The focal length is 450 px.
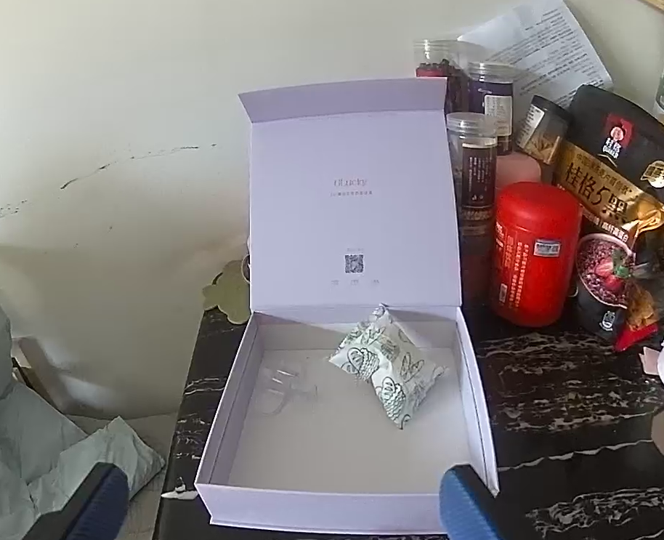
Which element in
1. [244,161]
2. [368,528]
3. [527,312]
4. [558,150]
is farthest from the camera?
[244,161]

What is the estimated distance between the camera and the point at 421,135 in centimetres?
48.5

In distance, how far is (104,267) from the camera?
67.8 centimetres

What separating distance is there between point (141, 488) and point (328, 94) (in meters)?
0.66

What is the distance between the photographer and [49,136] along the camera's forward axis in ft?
1.84

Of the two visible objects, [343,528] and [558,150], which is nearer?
[343,528]

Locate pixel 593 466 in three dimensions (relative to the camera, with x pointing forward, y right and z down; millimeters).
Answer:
(329, 246, 166)

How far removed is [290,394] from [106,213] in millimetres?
428

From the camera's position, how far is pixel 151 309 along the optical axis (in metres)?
0.73

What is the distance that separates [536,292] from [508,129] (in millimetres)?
208

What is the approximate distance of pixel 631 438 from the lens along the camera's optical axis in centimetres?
34.7

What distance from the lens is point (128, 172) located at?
1.996 feet

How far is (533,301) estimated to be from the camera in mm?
481

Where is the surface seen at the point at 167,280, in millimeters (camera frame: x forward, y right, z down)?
(703, -270, 13)

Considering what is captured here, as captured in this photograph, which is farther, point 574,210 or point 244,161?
point 244,161

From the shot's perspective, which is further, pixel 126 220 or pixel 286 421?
pixel 126 220

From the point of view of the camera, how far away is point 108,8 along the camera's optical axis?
0.48 metres

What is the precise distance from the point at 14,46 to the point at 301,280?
0.56 meters

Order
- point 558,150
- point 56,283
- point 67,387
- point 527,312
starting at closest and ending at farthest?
1. point 527,312
2. point 558,150
3. point 56,283
4. point 67,387

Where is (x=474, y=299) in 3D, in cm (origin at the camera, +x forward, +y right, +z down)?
(54.0, 17.9, 3.2)

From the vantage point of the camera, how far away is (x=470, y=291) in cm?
53.3

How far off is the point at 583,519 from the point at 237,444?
0.32 m

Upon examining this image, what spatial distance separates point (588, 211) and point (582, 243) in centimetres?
4.1
